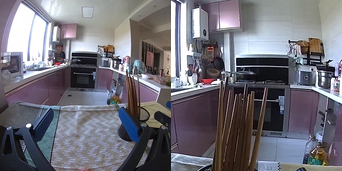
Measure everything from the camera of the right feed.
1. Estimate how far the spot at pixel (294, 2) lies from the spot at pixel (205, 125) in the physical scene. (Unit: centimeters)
Approx. 257.4 cm.
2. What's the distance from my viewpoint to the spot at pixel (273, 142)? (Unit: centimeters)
Approx. 221.2 cm.
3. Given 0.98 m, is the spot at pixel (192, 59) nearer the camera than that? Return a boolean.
False
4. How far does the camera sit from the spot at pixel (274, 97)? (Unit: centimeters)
Approx. 239.7 cm.
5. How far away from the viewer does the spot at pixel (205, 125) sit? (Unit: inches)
Approx. 68.0 in.
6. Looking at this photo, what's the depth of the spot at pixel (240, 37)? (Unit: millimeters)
Approx. 2973 mm.
